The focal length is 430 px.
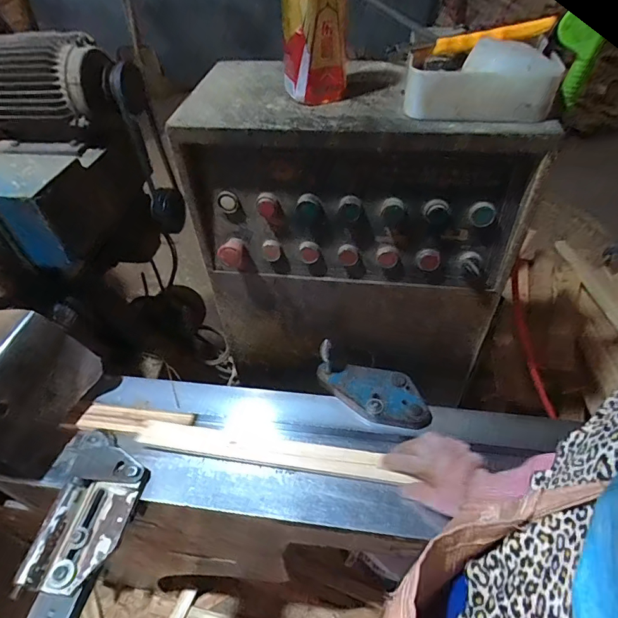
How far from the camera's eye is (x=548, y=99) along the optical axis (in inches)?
16.33

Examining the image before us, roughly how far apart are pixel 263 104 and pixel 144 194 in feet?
1.635

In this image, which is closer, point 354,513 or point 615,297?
point 354,513

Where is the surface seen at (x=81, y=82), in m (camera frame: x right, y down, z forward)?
(-0.386, -0.385, 0.729)

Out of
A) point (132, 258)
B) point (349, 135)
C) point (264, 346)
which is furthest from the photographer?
point (132, 258)

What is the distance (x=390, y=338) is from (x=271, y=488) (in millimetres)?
300

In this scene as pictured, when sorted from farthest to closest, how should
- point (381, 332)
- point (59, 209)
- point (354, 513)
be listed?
1. point (59, 209)
2. point (381, 332)
3. point (354, 513)

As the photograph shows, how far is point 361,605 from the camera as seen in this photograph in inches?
45.84

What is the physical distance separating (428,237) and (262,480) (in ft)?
1.426

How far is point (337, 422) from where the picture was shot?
2.269 feet

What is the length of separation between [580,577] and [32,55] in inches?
37.68

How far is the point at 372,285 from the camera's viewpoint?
2.059 ft

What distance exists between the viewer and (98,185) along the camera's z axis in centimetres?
88.8

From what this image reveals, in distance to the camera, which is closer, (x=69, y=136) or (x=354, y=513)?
(x=354, y=513)

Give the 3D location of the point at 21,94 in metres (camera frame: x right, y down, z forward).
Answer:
(-0.496, -0.371, 0.739)

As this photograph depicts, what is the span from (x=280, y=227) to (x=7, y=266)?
0.493 meters

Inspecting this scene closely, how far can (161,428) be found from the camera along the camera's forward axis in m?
0.699

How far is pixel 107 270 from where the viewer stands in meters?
1.047

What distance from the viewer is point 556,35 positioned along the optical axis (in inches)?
15.91

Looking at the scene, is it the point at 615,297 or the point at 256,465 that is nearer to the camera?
the point at 256,465

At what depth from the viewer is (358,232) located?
1.882 feet

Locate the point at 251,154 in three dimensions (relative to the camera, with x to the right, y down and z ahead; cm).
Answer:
(-6.9, -18.7, 51.6)

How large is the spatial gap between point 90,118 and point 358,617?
4.372 feet
